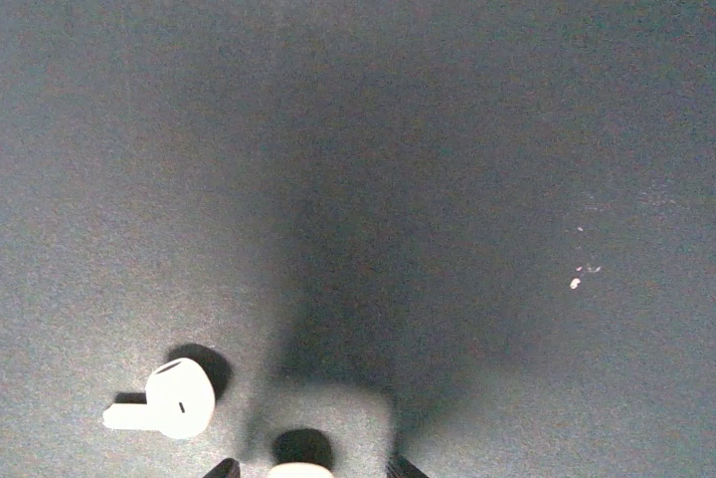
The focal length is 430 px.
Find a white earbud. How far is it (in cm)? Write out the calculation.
Position in the image: (175, 413)
Edges: (145, 386), (187, 437)
Size in pixels = √((187 - 145)² + (437 - 386)²) = 66 px
Actual size ≈ 1.6 cm
Depth = focal length · actual size / size in pixels = 430 · 1.6 / 66 = 10.4 cm
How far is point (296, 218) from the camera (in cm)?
10.1
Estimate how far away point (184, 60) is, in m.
0.096
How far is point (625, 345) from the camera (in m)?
0.100
